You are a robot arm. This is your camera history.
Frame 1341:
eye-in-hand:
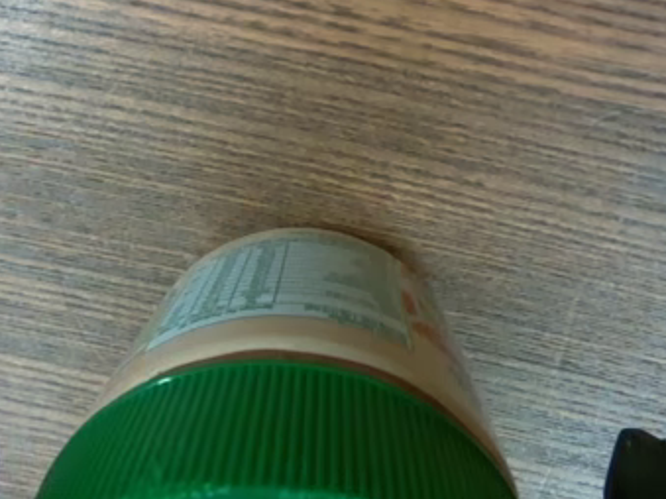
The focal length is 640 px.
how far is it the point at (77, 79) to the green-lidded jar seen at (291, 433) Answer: 9.6 centimetres
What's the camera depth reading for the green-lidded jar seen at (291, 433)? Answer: 6.5 centimetres
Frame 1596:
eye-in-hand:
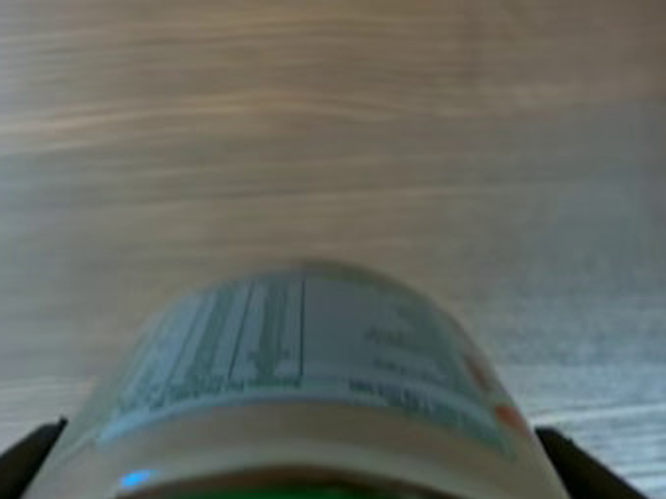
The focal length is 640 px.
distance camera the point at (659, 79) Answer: 23.0 centimetres
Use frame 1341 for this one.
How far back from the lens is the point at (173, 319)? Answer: 9.7 centimetres
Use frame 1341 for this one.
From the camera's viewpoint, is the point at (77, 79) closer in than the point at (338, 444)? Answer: nope
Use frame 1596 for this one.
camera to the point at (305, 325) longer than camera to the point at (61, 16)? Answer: nope
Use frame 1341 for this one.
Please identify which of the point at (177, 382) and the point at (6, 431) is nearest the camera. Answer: the point at (177, 382)
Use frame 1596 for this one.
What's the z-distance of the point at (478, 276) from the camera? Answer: 24.1 centimetres
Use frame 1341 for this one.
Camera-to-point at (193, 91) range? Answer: 12.8 centimetres
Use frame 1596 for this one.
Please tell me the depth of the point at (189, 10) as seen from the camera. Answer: 20.8 centimetres
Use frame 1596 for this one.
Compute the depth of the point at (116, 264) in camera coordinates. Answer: 22.7 centimetres
